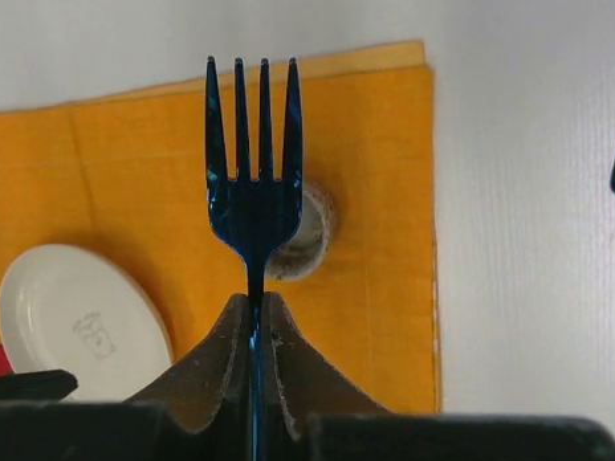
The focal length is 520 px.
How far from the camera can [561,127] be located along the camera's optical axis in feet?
1.045

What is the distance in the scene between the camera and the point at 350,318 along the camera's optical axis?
391 millimetres

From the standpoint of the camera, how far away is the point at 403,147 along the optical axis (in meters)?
0.346

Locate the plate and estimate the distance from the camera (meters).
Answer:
(85, 315), 0.473 meters

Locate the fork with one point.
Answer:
[251, 184]

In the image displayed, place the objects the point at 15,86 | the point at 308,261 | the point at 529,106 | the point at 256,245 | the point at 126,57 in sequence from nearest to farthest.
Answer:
the point at 256,245
the point at 529,106
the point at 308,261
the point at 126,57
the point at 15,86

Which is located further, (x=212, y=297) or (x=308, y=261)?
(x=212, y=297)

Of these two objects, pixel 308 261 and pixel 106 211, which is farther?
pixel 106 211

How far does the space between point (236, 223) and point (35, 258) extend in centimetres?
39.2

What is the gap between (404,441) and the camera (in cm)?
3.3

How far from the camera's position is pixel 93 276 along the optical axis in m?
0.452

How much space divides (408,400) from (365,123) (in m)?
0.206

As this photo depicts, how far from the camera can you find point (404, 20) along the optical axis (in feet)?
1.076

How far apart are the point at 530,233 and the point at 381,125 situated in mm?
118

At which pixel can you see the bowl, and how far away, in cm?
(310,229), 37.8 cm

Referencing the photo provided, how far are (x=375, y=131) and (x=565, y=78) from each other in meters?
0.114

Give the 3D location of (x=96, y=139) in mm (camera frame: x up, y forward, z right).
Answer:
(76, 421, -177)

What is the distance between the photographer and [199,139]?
39.2 cm

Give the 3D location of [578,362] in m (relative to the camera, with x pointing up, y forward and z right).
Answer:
(-0.087, 0.352, 0.177)

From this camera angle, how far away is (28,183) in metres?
0.457
